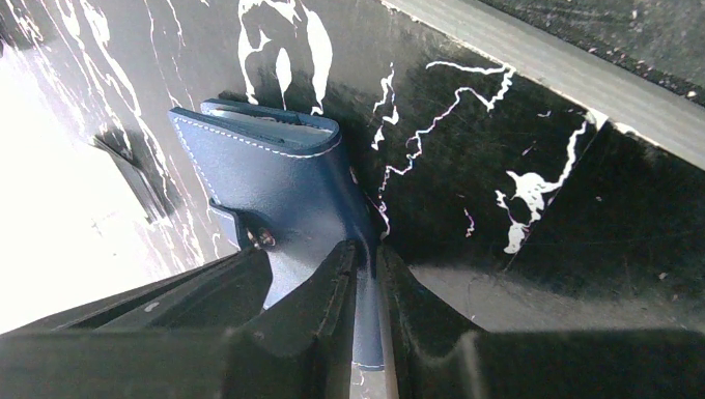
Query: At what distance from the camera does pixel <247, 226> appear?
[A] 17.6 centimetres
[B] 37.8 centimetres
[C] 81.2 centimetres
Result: A
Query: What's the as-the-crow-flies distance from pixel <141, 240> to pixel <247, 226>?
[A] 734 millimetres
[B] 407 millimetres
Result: B
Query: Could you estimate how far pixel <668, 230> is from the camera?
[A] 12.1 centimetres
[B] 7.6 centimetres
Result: B
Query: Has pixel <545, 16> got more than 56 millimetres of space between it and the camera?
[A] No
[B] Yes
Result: B
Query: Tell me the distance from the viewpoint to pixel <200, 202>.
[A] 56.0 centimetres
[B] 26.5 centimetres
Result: B
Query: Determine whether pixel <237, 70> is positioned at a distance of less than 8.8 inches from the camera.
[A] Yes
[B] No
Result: A
